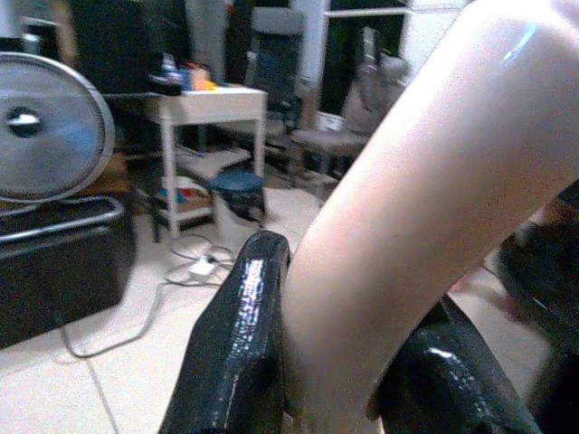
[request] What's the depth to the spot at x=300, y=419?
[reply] Approx. 6.7 cm
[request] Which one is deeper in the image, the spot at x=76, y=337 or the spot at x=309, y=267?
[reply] The spot at x=76, y=337
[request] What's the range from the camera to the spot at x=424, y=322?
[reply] Approx. 6.1 cm
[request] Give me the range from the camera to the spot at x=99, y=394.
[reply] Approx. 94.2 cm
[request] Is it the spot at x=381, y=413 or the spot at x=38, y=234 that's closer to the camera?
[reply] The spot at x=381, y=413
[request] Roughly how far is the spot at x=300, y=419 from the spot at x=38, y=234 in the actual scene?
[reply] Approx. 118.7 cm
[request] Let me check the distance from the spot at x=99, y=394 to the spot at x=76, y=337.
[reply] Approx. 22.2 cm
